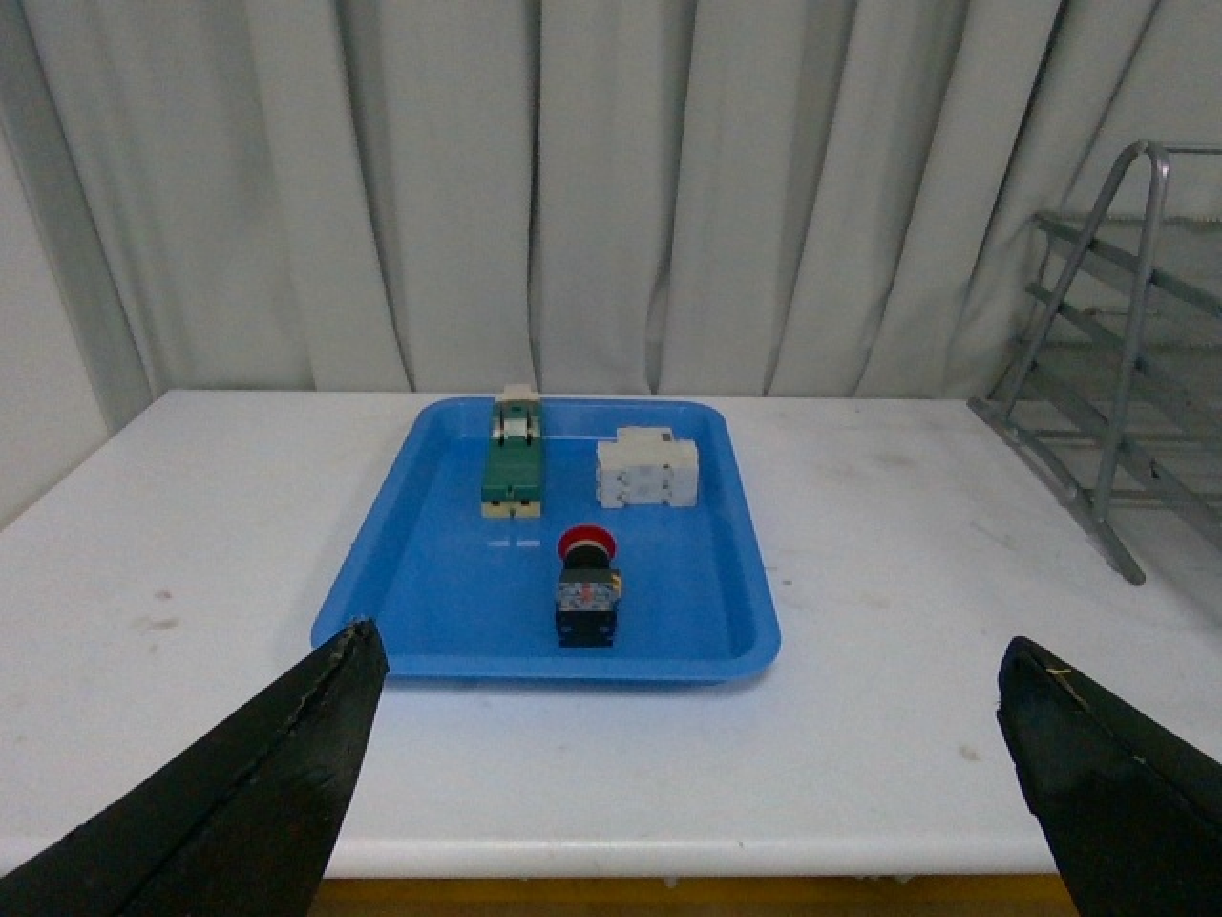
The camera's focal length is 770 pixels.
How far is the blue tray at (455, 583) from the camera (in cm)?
51.9
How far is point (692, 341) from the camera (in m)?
0.724
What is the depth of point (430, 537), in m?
0.567
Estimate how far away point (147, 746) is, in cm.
40.4
